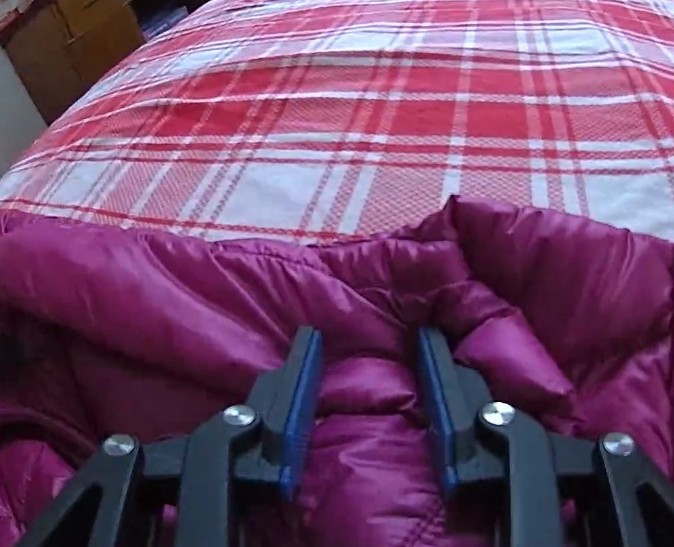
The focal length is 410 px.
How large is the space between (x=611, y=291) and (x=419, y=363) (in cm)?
5.8

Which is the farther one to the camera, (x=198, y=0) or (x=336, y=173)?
(x=198, y=0)

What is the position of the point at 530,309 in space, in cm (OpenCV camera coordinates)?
(5.4, 1.1, 10.3)

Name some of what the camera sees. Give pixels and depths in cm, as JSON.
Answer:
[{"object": "red-and-white plaid bed", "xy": [443, 83], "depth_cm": 21.1}]

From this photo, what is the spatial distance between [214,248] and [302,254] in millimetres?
29

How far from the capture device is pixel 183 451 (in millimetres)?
76

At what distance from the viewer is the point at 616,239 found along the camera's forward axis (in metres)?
0.10

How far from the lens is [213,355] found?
0.11m

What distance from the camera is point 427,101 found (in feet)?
0.67

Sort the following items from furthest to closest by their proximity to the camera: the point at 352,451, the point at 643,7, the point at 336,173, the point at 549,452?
the point at 643,7, the point at 336,173, the point at 352,451, the point at 549,452

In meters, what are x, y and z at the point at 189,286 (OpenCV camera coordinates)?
(-0.047, 0.005, 0.123)

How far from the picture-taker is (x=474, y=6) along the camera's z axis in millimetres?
284

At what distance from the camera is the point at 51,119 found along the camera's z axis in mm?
1334

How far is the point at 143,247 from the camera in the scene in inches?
4.96

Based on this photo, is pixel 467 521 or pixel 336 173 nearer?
pixel 467 521

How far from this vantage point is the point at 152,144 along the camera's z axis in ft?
0.79

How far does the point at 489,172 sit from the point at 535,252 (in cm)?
7.1

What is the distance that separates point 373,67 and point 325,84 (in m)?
0.04
